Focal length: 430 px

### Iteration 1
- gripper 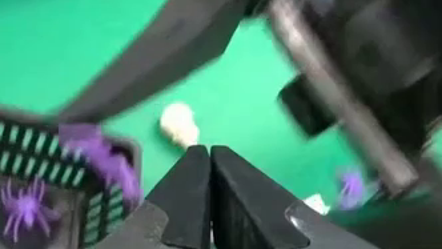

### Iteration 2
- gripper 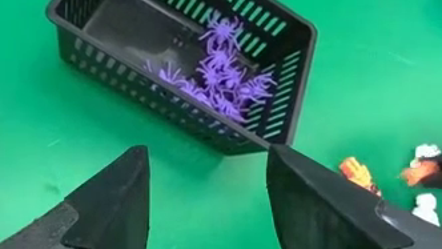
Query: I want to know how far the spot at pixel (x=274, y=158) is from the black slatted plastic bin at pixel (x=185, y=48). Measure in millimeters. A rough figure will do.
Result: 217
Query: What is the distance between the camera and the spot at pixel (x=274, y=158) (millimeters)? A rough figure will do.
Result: 103
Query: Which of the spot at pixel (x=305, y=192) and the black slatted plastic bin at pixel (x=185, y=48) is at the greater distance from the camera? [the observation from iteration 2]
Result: black slatted plastic bin at pixel (x=185, y=48)
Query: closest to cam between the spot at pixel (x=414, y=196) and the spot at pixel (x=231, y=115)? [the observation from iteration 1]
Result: spot at pixel (x=414, y=196)
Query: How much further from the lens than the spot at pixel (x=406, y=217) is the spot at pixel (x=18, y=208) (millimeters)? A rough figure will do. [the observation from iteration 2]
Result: 137
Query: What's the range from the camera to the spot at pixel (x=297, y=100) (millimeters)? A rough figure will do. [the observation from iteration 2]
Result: 272
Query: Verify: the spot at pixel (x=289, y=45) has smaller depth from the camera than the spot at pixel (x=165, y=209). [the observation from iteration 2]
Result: No
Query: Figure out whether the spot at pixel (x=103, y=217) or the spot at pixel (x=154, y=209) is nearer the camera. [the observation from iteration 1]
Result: spot at pixel (x=154, y=209)
